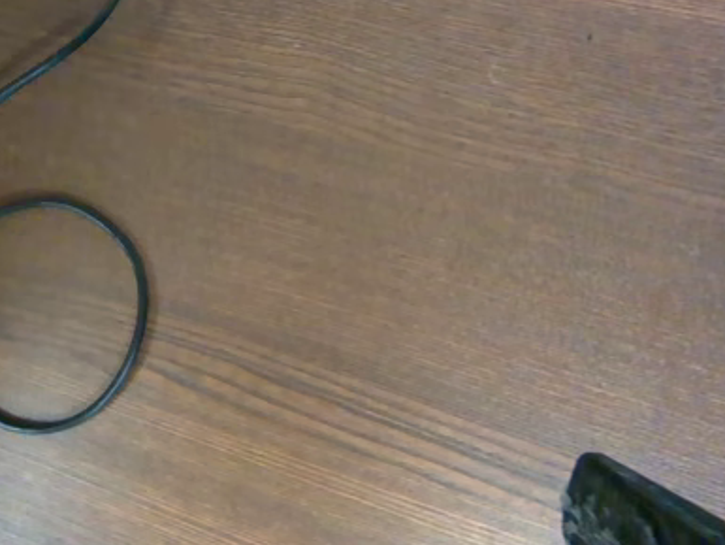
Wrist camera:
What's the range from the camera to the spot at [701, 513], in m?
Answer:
0.080
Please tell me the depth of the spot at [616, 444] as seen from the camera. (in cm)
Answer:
33.7
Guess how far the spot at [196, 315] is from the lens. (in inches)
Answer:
13.5
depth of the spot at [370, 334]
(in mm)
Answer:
343
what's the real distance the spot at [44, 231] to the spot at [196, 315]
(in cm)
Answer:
11.1
